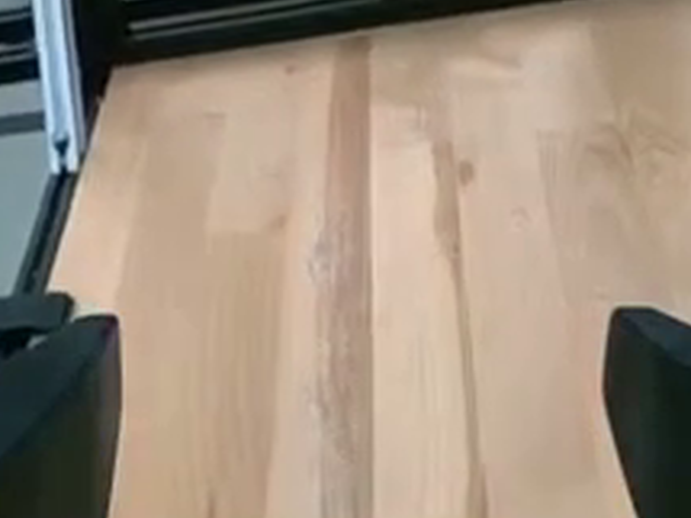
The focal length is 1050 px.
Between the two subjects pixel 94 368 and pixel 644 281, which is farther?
pixel 644 281

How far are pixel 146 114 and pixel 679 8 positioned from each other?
1.134 feet

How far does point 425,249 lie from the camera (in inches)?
21.63

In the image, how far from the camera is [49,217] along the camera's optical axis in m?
0.620

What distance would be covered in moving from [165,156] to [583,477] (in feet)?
1.064

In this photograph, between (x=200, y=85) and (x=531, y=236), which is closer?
(x=531, y=236)

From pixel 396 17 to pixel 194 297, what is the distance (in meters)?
0.256

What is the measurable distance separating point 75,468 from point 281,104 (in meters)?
0.580

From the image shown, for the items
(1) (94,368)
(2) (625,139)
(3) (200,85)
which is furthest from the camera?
(3) (200,85)

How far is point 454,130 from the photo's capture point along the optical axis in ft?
1.998

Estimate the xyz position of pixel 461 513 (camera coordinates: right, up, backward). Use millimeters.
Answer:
(46, -104, -446)

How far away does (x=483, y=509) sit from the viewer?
446 mm

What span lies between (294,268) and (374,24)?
0.220 metres

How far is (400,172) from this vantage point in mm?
594

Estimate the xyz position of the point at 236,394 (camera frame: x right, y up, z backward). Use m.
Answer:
(-0.054, -0.064, -0.506)

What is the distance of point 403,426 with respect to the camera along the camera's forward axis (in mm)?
478

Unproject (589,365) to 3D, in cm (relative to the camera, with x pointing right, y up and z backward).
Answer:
(10.9, -4.7, -48.5)

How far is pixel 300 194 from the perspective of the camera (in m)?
0.595

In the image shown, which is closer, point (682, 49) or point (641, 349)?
point (641, 349)

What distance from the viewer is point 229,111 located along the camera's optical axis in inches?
26.07

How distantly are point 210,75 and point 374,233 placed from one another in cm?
19.8

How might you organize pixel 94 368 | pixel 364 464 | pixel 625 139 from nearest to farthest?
pixel 94 368 → pixel 364 464 → pixel 625 139

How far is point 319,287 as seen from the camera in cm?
54.4
